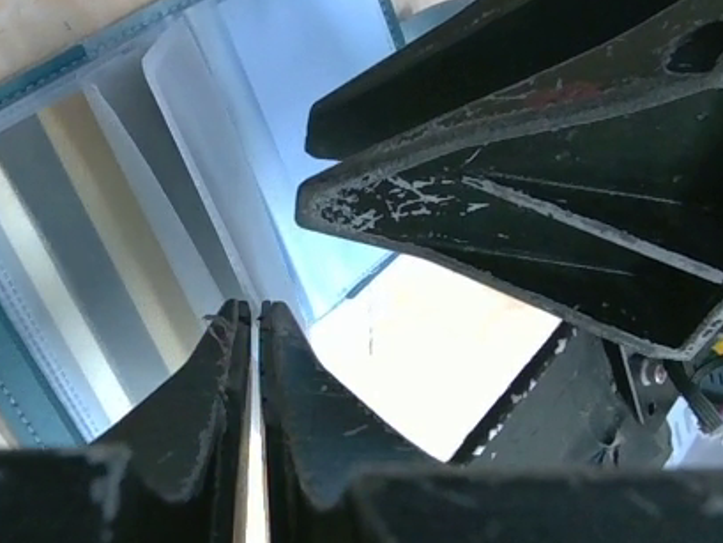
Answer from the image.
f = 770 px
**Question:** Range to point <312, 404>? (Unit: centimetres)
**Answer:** 10 cm.

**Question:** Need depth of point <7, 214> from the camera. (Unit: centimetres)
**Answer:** 15 cm.

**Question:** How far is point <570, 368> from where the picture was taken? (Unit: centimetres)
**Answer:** 35 cm.

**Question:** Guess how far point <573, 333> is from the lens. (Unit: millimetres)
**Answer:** 347 mm.

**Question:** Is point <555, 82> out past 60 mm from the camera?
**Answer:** Yep.

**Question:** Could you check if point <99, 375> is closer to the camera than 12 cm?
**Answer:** Nope.

